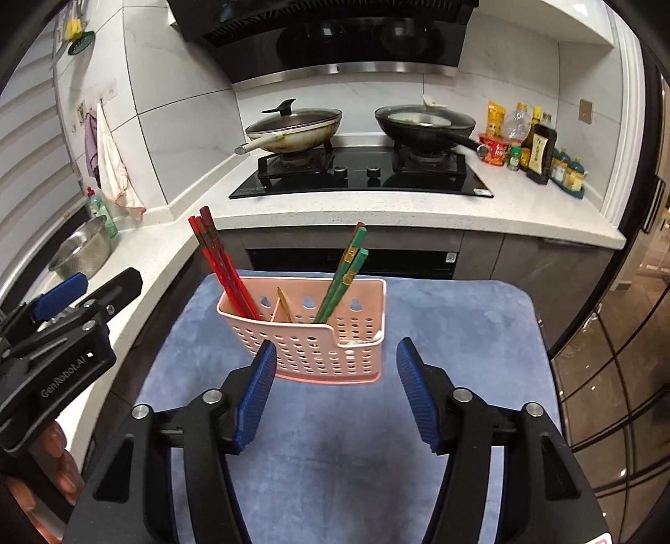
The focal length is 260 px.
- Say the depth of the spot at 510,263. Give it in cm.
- approx. 61.5 cm
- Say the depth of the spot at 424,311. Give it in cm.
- approx. 42.1 cm
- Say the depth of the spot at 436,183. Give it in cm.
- approx. 64.7 cm
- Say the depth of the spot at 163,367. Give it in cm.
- approx. 38.2 cm
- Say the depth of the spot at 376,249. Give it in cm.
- approx. 66.0 cm
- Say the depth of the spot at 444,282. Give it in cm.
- approx. 46.2 cm
